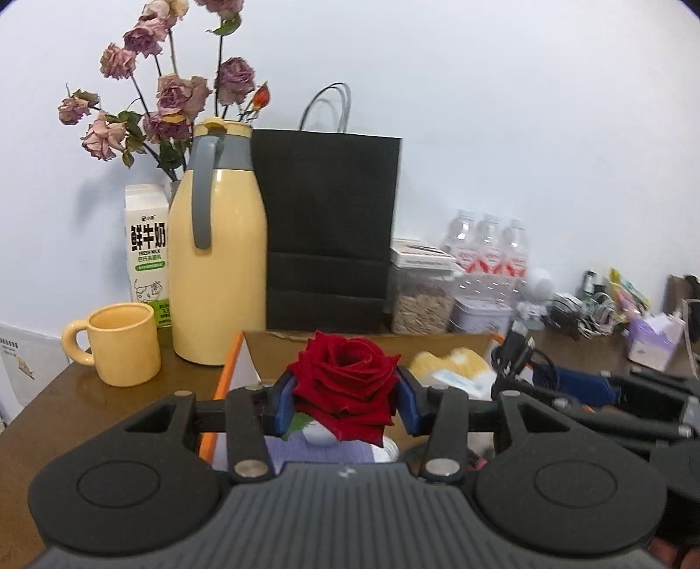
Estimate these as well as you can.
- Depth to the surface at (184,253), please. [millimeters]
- It's 353 mm away.
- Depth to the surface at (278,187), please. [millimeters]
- It's 489 mm away.
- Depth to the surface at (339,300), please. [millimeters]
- It's 532 mm away.
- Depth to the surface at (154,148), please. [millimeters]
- It's 449 mm away.
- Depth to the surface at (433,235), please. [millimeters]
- It's 635 mm away.
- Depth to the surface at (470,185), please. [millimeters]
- It's 608 mm away.
